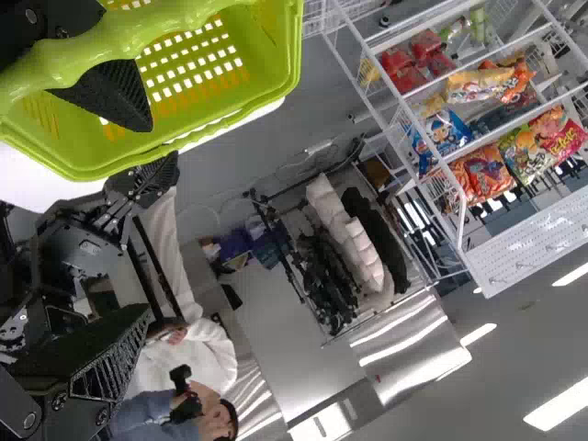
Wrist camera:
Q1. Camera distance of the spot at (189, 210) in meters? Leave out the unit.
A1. 3.07

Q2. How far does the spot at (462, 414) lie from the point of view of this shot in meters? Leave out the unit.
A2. 3.32

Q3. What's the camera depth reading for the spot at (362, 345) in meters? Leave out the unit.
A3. 3.56

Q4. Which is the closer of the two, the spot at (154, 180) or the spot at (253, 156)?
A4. spot at (154, 180)

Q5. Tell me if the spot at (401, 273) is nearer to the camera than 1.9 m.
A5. no

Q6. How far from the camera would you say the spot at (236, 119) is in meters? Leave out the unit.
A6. 0.40

